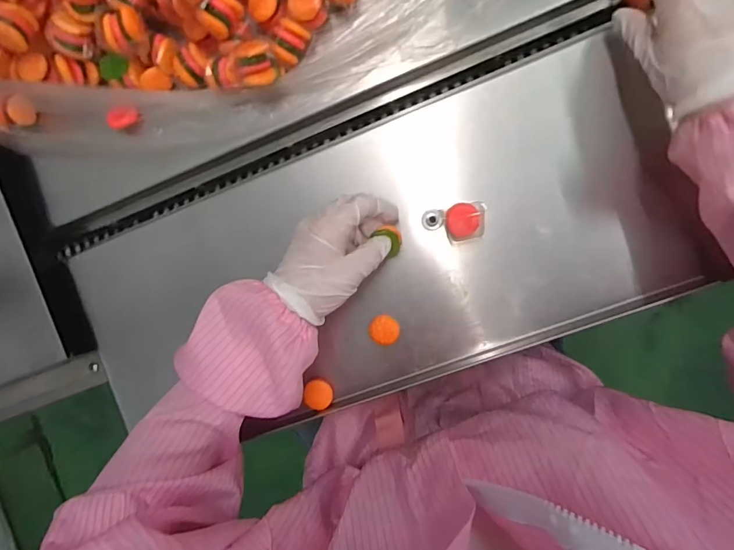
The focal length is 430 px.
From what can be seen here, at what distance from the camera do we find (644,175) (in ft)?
1.231

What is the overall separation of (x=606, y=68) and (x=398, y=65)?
0.581 ft

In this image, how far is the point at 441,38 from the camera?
0.379 m

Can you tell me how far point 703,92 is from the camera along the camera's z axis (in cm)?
28.9

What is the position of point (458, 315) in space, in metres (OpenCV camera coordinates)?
(0.088, 0.039, 0.417)

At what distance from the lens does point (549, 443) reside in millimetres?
305

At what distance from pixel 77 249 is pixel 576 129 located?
52.2 cm

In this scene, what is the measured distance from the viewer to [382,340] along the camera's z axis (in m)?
0.399

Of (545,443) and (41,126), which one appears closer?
(545,443)

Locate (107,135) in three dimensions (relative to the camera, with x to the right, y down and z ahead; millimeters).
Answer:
(-265, -142, 442)

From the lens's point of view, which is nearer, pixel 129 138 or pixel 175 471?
pixel 175 471

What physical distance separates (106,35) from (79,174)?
0.165 meters

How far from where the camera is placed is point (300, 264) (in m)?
0.323

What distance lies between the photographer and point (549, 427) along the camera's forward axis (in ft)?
1.058

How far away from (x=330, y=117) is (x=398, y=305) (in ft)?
0.626

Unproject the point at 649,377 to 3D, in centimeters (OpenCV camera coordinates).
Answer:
(70.9, 25.6, 108.8)

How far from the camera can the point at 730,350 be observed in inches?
13.74

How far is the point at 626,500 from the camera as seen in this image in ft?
0.831

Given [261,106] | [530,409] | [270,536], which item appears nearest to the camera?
[270,536]

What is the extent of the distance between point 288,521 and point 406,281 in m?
0.220

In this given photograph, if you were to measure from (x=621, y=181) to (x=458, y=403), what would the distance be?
0.276 m

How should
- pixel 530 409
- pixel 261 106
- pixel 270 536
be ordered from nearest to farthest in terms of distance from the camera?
1. pixel 270 536
2. pixel 530 409
3. pixel 261 106

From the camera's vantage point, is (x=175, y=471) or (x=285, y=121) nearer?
(x=175, y=471)
